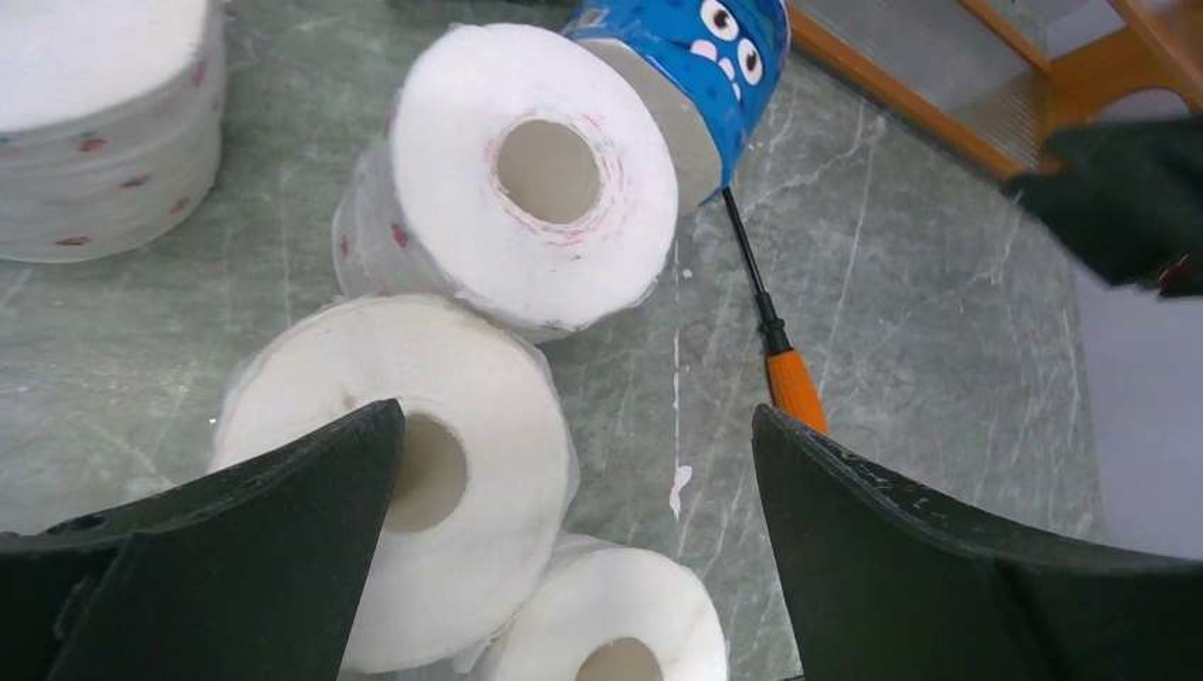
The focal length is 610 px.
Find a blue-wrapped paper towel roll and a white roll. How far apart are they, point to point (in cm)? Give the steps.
Blue-wrapped paper towel roll: pixel (700, 50), depth ~ 27.3 cm
White roll: pixel (487, 483), depth ~ 19.9 cm
Offset across the image ~ 19.5 cm
Depth offset = 27.3 - 19.9 = 7.4 cm
Straight-line distance = sqrt(offset across the image**2 + depth offset**2) = sqrt(19.5**2 + 7.4**2) = 20.9 cm
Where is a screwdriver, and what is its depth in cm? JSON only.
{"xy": [795, 396], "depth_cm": 39.9}
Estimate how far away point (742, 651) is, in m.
0.374
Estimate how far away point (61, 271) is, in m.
0.228
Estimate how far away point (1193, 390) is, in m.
0.628
